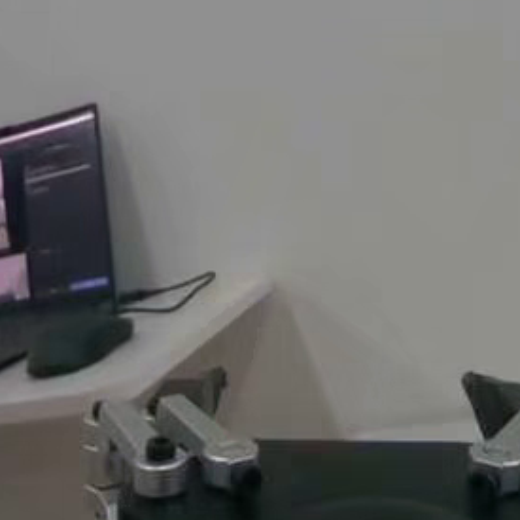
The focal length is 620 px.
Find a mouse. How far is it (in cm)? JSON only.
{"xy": [76, 343], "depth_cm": 49.8}
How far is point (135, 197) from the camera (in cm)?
78.6
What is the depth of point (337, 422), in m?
0.769
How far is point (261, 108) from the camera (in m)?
0.733
